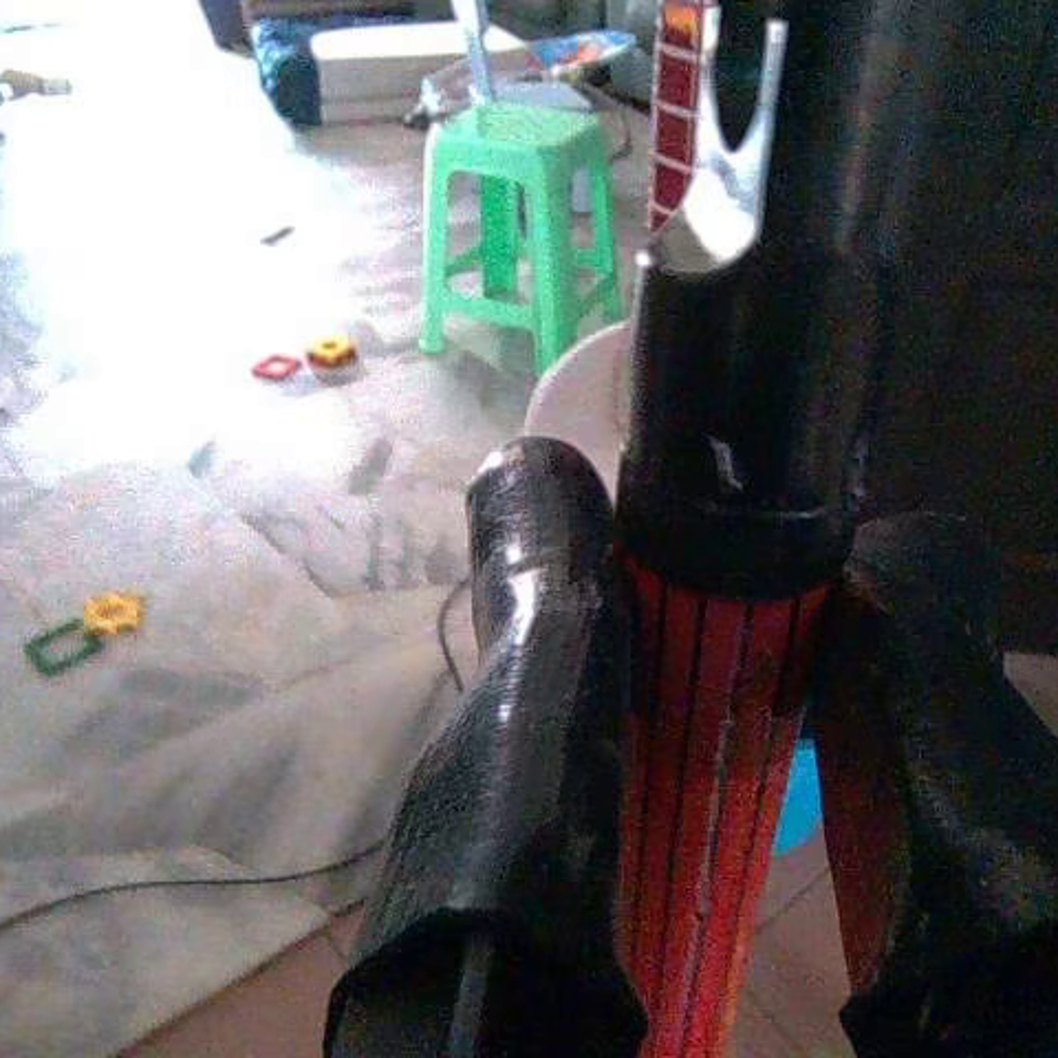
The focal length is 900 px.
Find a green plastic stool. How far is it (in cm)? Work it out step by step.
Location: (527, 153)
Opposite edges: (522, 326), (528, 106)
Span in the image = √((528 - 522)² + (326 - 106)²) = 220 px
True span ≈ 39.1 cm
Distance = focal length · true span / span in the image = 900 · 39.1 / 220 = 160.0 cm
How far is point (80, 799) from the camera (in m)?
0.956
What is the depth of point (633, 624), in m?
0.088
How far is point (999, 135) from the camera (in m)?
0.829
